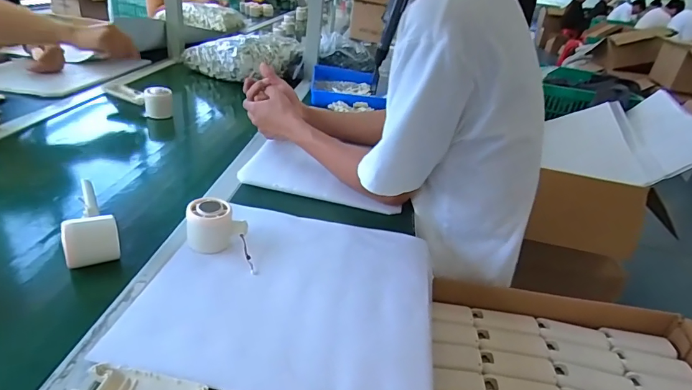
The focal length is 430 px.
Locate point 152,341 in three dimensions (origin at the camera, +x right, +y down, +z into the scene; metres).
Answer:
(-0.187, 0.142, 0.414)

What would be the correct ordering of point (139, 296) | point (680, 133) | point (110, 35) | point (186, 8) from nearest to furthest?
1. point (139, 296)
2. point (110, 35)
3. point (680, 133)
4. point (186, 8)

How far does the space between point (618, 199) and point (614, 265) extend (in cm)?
19.5

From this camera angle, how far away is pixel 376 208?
709 millimetres

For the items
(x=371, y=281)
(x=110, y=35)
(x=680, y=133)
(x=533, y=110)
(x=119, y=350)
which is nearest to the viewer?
(x=119, y=350)

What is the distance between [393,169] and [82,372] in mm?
429

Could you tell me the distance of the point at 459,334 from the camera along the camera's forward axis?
2.132ft

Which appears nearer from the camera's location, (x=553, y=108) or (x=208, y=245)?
(x=208, y=245)

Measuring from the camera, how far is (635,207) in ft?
3.900

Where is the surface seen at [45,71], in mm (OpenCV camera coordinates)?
(-752, -308, 1067)

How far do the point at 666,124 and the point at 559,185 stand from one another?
0.362m

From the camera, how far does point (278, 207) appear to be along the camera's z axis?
2.381 feet

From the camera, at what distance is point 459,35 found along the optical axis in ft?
1.672

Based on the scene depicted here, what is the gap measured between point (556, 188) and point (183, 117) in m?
1.249

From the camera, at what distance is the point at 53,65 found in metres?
1.051

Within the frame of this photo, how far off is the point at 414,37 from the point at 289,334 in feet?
1.248

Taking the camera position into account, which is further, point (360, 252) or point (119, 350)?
point (360, 252)

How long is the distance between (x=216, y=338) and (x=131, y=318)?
9.1 cm

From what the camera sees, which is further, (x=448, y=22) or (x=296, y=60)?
(x=296, y=60)

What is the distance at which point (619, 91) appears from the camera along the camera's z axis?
5.180 ft

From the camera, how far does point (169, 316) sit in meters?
0.447

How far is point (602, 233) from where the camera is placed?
51.00 inches

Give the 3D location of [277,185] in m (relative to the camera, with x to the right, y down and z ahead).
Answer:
(-0.115, -0.016, 0.711)
